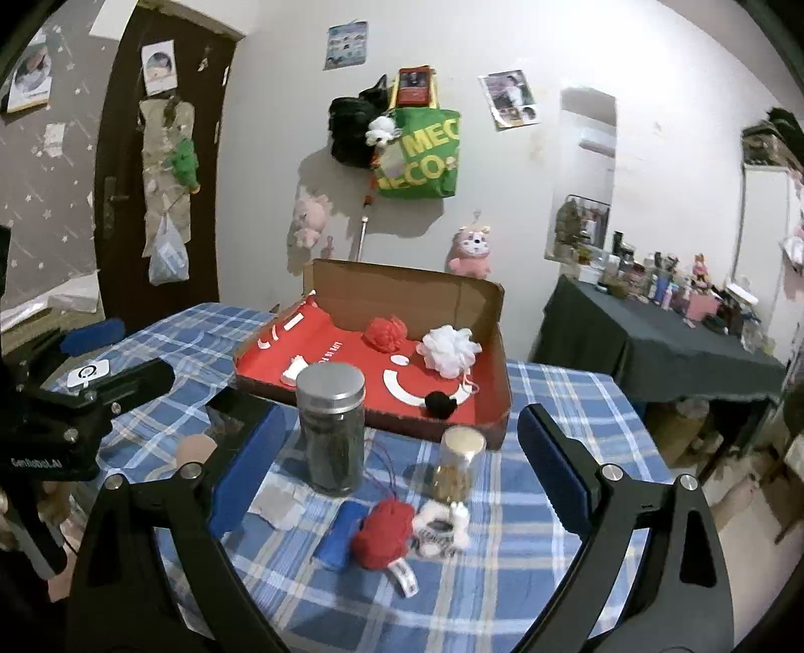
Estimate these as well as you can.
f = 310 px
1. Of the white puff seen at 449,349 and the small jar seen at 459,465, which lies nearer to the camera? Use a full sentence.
The nearer to the camera, of the white puff seen at 449,349 and the small jar seen at 459,465, is the small jar.
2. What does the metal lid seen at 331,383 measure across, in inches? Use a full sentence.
For the metal lid seen at 331,383, the width is 2.1 inches.
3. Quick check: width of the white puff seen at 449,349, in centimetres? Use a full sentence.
Side to side, the width of the white puff seen at 449,349 is about 9.4 centimetres.
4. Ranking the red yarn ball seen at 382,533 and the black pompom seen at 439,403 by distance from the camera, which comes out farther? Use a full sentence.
Of the red yarn ball seen at 382,533 and the black pompom seen at 439,403, the more distant from the viewpoint is the black pompom.
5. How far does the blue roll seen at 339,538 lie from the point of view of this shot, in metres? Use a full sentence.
The depth of the blue roll seen at 339,538 is 0.212 metres.
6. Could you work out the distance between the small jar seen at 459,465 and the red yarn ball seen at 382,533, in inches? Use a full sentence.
The small jar seen at 459,465 and the red yarn ball seen at 382,533 sit about 3.5 inches from each other.
